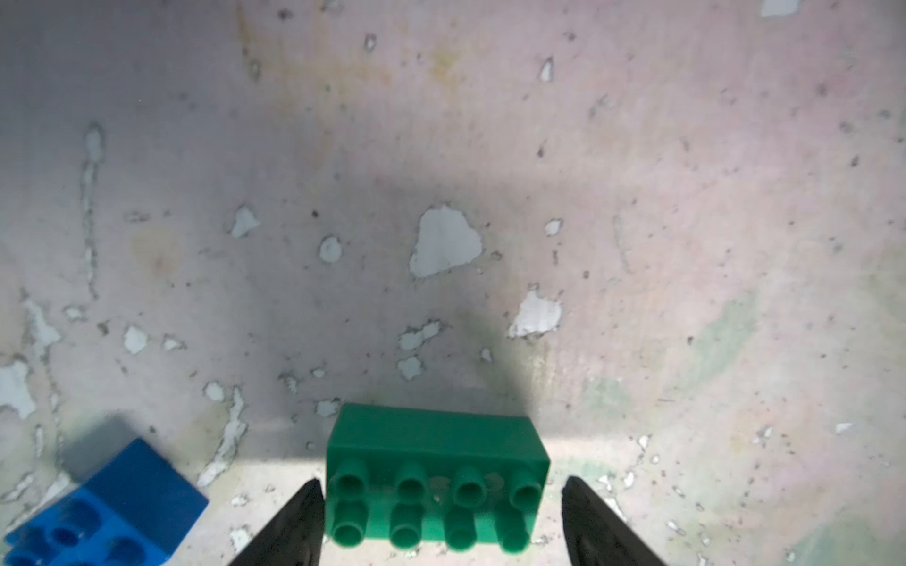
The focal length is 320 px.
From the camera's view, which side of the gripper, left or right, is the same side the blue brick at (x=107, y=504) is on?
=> left
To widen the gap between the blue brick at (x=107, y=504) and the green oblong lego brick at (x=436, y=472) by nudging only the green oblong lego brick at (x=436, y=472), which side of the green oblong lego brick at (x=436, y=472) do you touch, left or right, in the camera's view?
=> left
